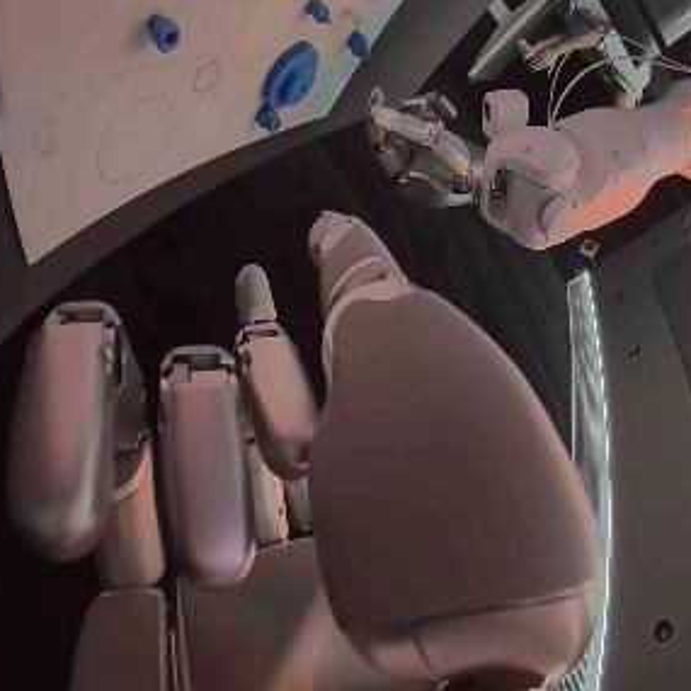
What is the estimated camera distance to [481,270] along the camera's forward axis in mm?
1451

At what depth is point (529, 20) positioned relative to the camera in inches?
42.20

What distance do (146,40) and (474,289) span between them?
4.607ft

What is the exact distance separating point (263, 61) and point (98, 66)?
0.15 m

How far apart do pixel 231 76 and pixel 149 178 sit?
0.299ft

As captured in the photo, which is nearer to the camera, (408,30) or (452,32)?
(408,30)

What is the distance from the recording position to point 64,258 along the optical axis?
200mm

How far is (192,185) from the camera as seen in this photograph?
0.981 feet

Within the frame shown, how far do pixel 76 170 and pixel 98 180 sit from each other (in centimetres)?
2.4

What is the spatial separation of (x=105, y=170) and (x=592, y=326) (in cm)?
270.2

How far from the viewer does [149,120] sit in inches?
6.88

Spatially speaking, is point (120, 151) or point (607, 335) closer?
point (120, 151)

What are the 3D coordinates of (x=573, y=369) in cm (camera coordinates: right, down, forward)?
(156.1, 13.4, 192.4)

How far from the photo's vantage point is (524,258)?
6.257ft

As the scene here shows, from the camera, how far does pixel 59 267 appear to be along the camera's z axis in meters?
0.20

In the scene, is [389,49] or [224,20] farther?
[389,49]

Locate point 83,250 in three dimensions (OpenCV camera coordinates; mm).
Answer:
(-219, -63, 217)

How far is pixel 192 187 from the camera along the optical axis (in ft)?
1.00

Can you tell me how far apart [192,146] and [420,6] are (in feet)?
1.09

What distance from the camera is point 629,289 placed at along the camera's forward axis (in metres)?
1.89

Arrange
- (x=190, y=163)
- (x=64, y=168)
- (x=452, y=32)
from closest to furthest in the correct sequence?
(x=64, y=168)
(x=190, y=163)
(x=452, y=32)

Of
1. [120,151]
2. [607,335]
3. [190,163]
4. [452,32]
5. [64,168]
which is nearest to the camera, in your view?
[64,168]

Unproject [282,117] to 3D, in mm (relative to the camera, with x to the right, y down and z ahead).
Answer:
(-70, -203, 326)
